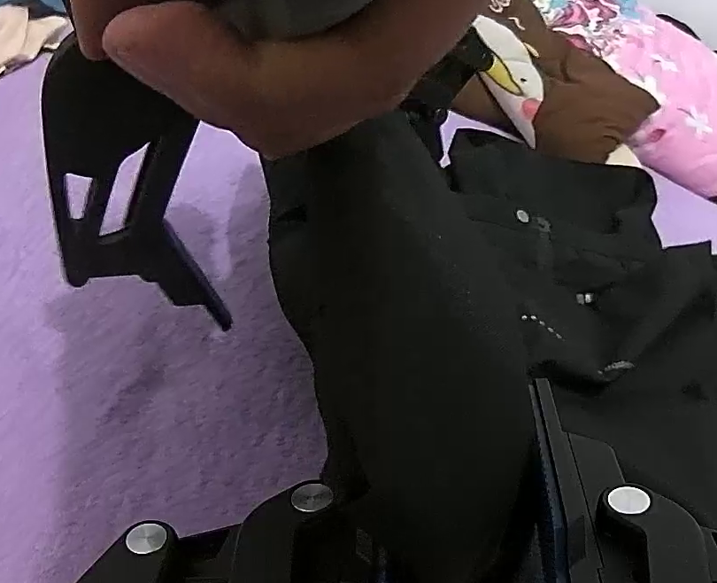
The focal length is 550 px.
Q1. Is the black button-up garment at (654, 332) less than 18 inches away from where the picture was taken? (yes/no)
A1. Yes.

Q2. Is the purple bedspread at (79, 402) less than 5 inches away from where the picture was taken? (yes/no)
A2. No.

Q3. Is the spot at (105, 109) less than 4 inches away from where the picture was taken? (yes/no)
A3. No.

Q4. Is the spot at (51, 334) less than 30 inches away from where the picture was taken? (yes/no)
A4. Yes.

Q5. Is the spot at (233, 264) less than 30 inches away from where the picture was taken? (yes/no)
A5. Yes.

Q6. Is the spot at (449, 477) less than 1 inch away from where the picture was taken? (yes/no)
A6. No.

